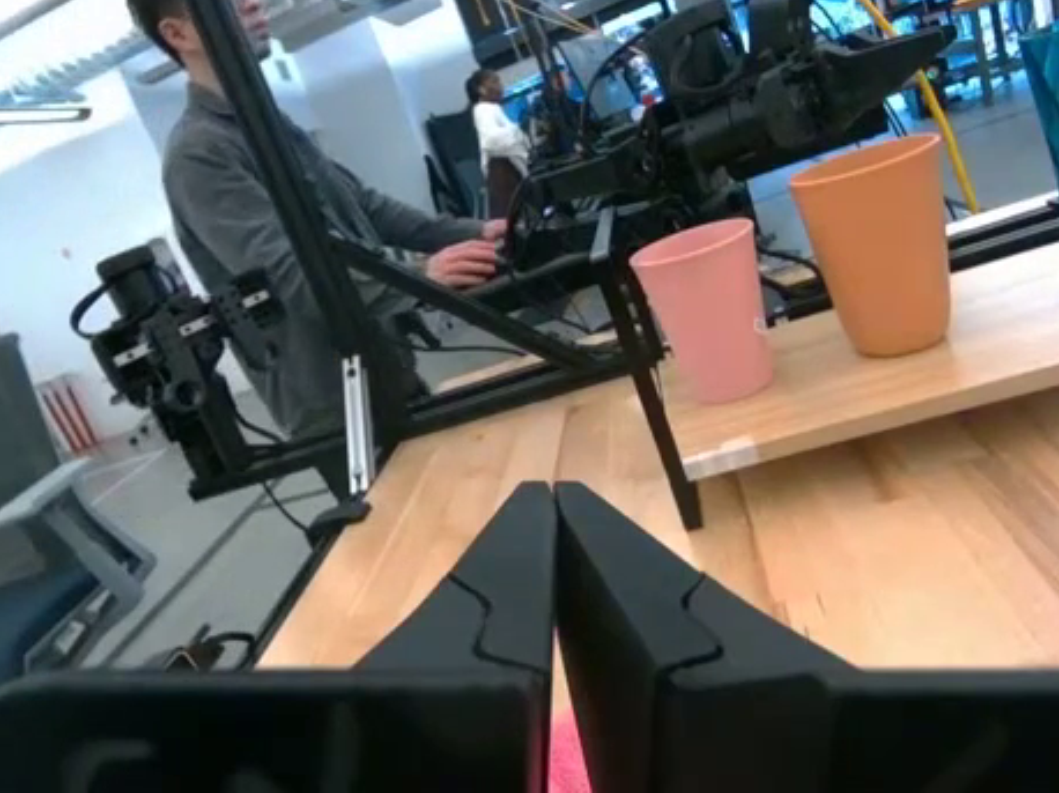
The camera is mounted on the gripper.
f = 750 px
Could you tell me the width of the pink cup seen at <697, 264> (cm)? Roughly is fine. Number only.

7

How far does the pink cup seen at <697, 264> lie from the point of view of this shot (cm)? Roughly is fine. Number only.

47

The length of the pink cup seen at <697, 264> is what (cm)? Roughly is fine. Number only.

12

